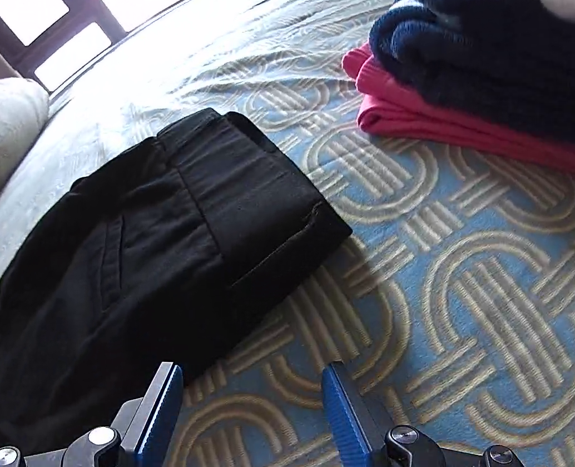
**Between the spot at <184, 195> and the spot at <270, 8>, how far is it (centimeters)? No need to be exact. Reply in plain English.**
Between the spot at <270, 8> and the spot at <184, 195>, the distance is 51 cm.

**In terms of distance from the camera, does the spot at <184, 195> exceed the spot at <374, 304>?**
Yep.

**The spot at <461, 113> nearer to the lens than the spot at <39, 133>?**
Yep.

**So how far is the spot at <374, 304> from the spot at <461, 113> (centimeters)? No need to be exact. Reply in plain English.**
From the spot at <374, 304> to the spot at <461, 113> it is 11 cm.

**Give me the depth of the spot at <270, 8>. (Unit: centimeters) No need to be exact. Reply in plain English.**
The spot at <270, 8> appears at a camera distance of 52 cm.

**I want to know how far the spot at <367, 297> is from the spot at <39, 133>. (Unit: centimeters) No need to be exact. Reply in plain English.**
The distance separating the spot at <367, 297> and the spot at <39, 133> is roughly 116 cm.

